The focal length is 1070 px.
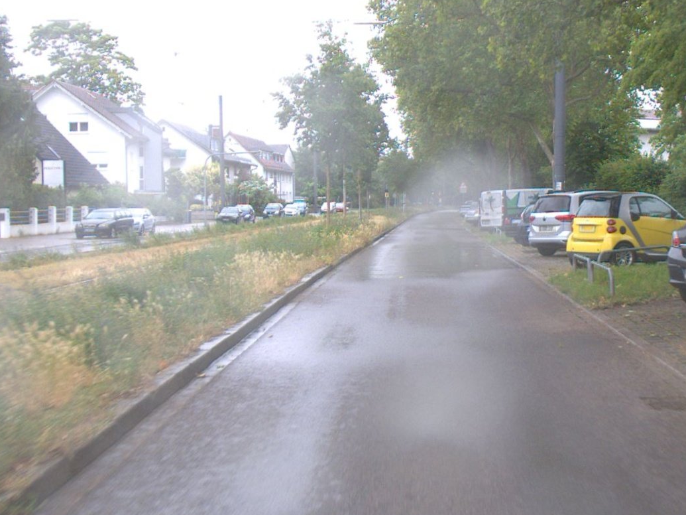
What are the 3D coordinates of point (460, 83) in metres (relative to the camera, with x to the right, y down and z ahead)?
(5.30, -7.42, 47.59)

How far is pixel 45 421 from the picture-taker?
6.54 m

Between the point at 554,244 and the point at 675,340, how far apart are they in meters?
16.5

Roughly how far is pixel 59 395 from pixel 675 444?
13.4 ft

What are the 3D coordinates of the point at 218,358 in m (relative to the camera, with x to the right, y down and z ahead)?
(-1.15, 0.89, 10.21)

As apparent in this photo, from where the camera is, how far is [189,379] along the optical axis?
29.6 feet

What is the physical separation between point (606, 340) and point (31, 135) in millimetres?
48265

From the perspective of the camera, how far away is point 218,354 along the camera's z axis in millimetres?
10305

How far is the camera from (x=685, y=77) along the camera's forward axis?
25.9 m

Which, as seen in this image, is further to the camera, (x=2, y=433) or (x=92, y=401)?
(x=92, y=401)

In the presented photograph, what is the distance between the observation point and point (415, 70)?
1870 inches

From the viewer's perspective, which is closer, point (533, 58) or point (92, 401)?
point (92, 401)

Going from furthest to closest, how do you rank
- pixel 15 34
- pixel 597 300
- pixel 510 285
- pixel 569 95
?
pixel 15 34
pixel 569 95
pixel 510 285
pixel 597 300

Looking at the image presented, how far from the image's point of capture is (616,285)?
15054mm

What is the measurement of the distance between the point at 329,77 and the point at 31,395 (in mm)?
27094

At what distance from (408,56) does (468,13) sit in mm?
4161

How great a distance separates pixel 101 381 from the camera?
27.0 ft

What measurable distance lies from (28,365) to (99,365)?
4.66ft

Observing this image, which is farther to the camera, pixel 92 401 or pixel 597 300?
pixel 597 300

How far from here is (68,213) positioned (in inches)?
2454

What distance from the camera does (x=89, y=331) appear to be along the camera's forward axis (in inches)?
340

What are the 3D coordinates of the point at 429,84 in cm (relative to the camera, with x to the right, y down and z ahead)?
(383, -730, 4717)

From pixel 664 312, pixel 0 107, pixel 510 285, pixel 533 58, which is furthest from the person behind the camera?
pixel 0 107
